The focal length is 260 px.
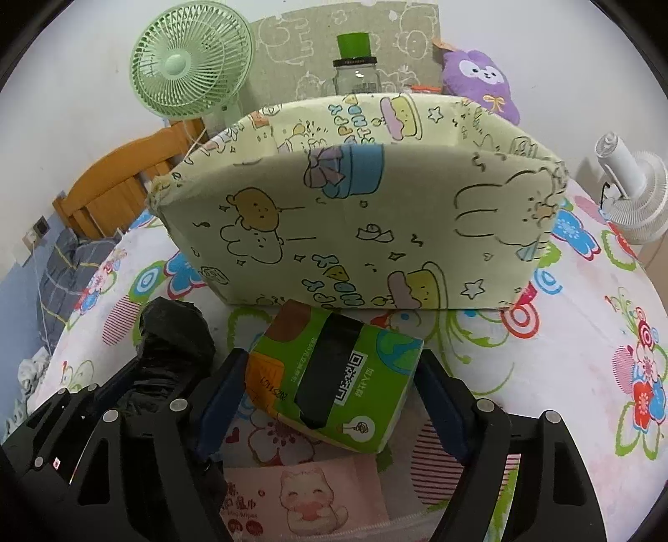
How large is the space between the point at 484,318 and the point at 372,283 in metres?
0.07

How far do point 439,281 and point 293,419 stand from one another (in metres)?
0.09

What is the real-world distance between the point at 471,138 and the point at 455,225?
0.12m

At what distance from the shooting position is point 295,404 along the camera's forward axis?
9.8 cm

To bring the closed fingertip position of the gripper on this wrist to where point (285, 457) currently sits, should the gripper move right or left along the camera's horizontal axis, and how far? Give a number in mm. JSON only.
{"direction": "left", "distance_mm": 24}

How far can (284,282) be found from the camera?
0.14 metres

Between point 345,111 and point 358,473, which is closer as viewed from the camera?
point 358,473

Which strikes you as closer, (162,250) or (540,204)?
(540,204)

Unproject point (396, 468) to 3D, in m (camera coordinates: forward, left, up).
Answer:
(0.094, -0.030, -0.084)

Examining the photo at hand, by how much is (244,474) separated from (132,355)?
142mm

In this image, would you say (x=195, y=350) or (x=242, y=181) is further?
(x=195, y=350)

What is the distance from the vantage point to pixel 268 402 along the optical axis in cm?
10.2

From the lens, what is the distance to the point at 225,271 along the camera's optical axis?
132 millimetres

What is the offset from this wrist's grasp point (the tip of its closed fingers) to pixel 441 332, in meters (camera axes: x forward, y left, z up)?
(0.006, -0.061, 0.010)

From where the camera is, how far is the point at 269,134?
20.1 centimetres

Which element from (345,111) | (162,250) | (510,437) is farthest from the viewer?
(162,250)

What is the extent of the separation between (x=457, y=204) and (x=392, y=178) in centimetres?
2.7

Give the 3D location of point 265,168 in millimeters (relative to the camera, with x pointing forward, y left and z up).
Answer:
(84, 24, 42)

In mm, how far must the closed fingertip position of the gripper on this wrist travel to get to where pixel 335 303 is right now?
32

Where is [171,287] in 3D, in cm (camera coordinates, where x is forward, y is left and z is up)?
(19.9, 14.4, -0.2)

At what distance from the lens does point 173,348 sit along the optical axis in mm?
118

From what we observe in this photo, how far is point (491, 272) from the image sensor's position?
4.35 inches

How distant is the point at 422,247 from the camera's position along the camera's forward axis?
10.6 cm

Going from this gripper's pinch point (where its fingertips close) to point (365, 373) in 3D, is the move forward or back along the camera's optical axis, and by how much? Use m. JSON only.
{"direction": "back", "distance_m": 0.030}

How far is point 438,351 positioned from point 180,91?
0.45m

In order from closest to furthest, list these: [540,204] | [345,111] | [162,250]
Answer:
1. [540,204]
2. [345,111]
3. [162,250]

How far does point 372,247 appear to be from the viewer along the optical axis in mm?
110
